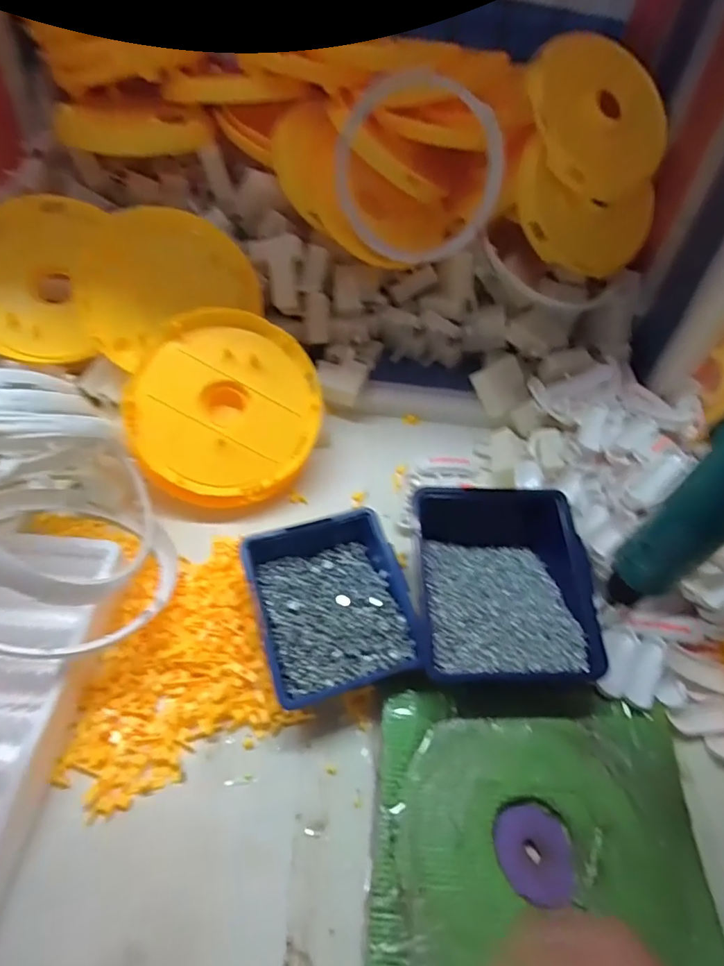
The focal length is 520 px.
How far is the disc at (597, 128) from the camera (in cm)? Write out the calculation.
Endpoints: (596, 34), (596, 201)
Real size ≈ 18.4 cm
Apparent size = 201 - 34 = 167 px
Depth = focal length * real size / apparent size = 520 * 18.4 / 167 = 57.3 cm
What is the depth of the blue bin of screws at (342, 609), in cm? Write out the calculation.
Endpoints: (309, 521), (352, 690)
Real size ≈ 14.4 cm
Apparent size = sqrt((352 - 309)^2 + (690 - 521)^2) = 174 px
Depth = focal length * real size / apparent size = 520 * 14.4 / 174 = 43.0 cm
